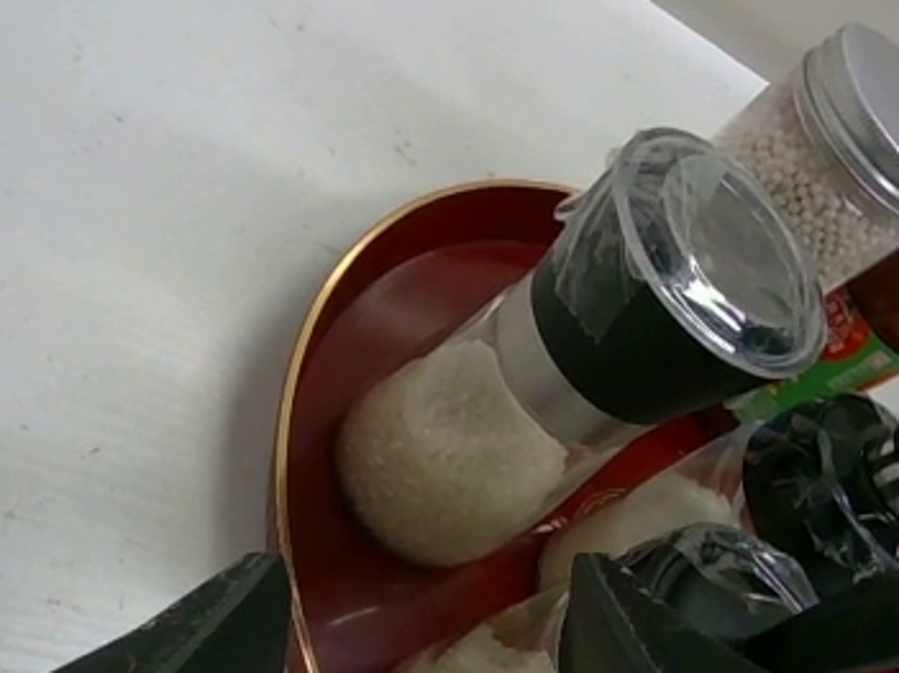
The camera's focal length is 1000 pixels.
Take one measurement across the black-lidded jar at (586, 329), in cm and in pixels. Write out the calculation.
True size ≈ 13.7 cm
Opposite edges: (339, 474), (779, 217)
Apparent size = sqrt((779 - 339)^2 + (474 - 217)^2) = 510 px
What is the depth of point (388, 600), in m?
0.290
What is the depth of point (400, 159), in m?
0.378
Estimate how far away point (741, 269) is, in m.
0.211
